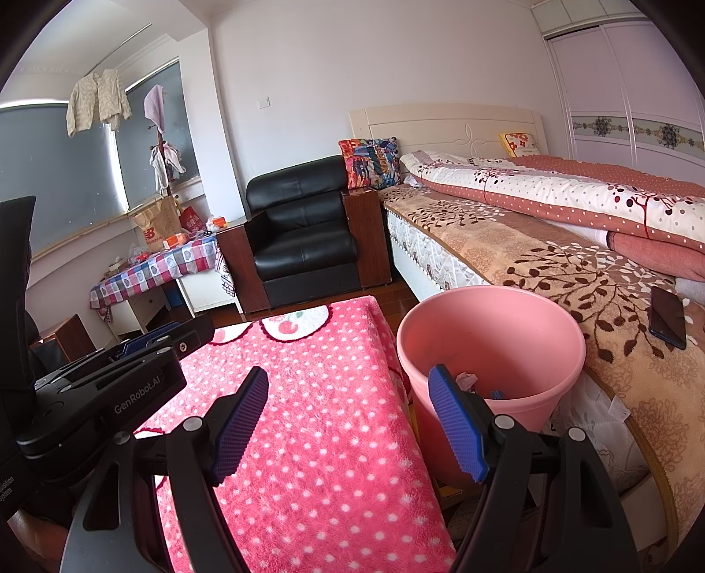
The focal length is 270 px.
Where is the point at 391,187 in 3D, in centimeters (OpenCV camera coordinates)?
(27.0, -73.2, 166.2)

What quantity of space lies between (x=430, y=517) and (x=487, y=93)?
2601 millimetres

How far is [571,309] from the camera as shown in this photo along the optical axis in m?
0.293

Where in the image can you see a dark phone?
(668, 315)

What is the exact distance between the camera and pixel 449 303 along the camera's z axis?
36.3 centimetres

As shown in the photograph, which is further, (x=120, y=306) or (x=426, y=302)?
(x=120, y=306)

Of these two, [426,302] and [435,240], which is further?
[435,240]

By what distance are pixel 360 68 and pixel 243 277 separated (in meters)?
1.760

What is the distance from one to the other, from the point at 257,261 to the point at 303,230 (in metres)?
0.375

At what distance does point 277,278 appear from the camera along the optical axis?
4.759 ft

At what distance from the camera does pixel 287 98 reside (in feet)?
5.203

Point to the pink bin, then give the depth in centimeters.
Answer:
(494,335), 36.3 centimeters

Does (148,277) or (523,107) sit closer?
(148,277)

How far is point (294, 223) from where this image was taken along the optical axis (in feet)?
5.642

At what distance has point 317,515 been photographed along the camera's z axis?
0.164 meters

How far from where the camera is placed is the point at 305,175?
1712 mm

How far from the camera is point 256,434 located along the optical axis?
25.1 cm

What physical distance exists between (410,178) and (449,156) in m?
0.301

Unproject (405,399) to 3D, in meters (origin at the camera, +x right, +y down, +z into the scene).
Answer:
(0.064, 0.116, 0.298)
